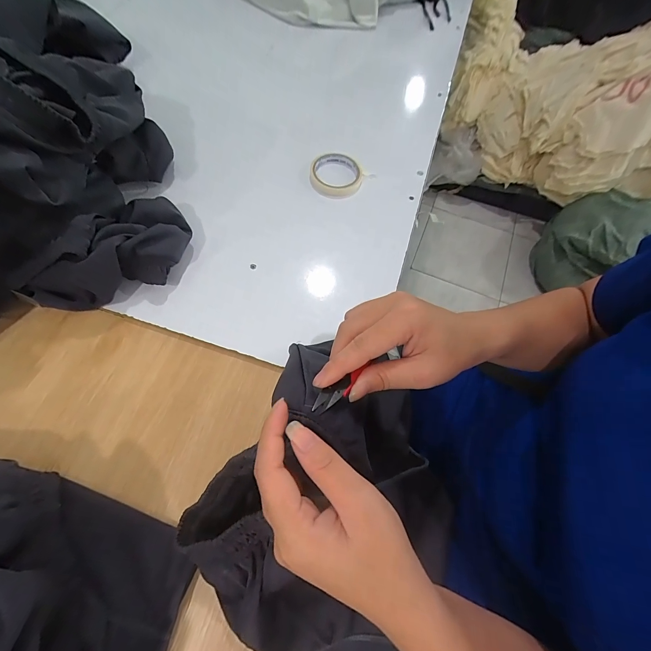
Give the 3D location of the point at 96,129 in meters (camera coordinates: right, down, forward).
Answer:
(-0.277, -0.238, 0.387)

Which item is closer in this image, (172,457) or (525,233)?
(172,457)

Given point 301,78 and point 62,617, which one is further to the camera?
point 301,78

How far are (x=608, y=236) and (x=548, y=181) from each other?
0.41m

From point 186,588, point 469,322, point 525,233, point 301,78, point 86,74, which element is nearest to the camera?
point 469,322

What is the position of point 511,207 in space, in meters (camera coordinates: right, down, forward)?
(0.925, -0.588, 1.589)

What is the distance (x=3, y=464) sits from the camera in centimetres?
32.7

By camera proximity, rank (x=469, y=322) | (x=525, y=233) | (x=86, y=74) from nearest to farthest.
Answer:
(x=469, y=322), (x=86, y=74), (x=525, y=233)

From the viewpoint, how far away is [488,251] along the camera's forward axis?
4.849 ft

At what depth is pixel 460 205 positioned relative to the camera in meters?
1.58

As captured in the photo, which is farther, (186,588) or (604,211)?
(604,211)

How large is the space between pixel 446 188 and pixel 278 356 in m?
1.35

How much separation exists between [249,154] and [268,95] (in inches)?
11.34

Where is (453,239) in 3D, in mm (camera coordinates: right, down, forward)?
(594, -402, 1485)

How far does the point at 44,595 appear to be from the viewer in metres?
0.26

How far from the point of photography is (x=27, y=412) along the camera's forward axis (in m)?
0.39

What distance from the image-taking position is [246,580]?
290 millimetres

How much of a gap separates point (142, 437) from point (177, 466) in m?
0.06

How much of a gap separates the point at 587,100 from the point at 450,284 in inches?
31.26

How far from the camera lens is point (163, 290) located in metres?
0.45

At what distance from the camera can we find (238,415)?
391mm

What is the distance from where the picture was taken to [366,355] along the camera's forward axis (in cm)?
22.5

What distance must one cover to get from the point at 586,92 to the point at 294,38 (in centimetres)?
107.1
